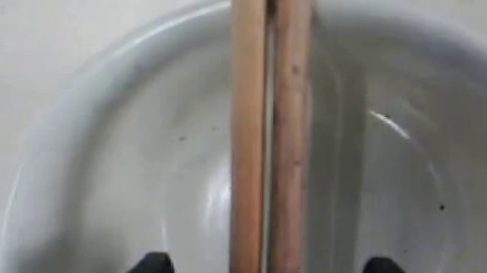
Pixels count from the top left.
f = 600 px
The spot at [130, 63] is 5.2 cm above the work surface.
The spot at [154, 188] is 1.6 cm above the work surface.
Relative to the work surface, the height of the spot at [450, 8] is 0.0 cm.
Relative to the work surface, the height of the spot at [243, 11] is 6.4 cm.
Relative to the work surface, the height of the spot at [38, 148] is 5.3 cm.
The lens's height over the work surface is 16.1 cm.
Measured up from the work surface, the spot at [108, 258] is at 2.9 cm.
